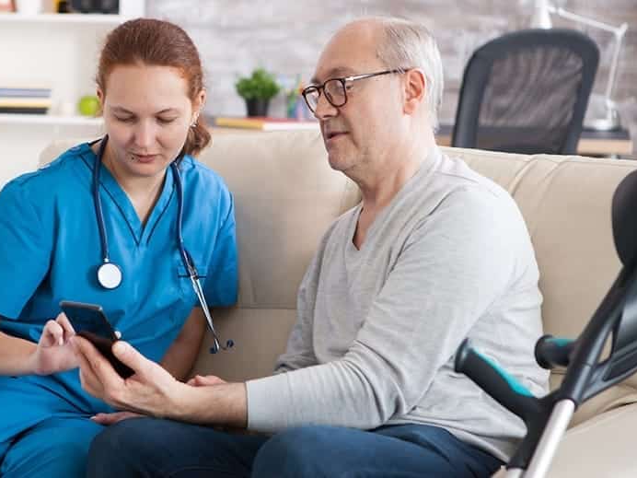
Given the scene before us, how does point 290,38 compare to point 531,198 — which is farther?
point 290,38

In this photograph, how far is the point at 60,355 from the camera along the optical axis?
1.60 metres

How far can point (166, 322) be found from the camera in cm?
183

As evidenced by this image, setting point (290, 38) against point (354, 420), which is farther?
point (290, 38)

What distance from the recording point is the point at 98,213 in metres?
1.75

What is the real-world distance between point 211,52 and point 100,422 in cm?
300

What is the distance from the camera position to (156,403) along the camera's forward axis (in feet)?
4.79

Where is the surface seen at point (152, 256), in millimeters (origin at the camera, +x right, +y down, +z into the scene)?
(-277, 29, 1810)

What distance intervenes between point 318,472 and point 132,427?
1.01 ft

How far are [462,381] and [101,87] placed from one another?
0.76 meters

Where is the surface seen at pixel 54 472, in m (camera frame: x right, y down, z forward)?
(-0.39, 0.34, 1.59)

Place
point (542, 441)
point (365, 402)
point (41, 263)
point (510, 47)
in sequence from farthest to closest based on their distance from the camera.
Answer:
1. point (510, 47)
2. point (41, 263)
3. point (365, 402)
4. point (542, 441)

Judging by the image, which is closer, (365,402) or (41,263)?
(365,402)

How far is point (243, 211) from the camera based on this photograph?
77.7 inches

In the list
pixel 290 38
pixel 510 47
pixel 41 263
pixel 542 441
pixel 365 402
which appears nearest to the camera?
pixel 542 441

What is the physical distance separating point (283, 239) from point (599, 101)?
9.07 feet

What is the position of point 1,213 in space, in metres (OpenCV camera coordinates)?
(-0.49, -0.04, 1.69)

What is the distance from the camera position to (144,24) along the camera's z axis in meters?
1.75

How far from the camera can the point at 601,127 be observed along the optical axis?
4.05 meters

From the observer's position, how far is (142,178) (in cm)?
180

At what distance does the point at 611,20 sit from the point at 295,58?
1.29 m

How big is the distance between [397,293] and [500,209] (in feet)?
0.65

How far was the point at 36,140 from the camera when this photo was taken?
14.8 feet
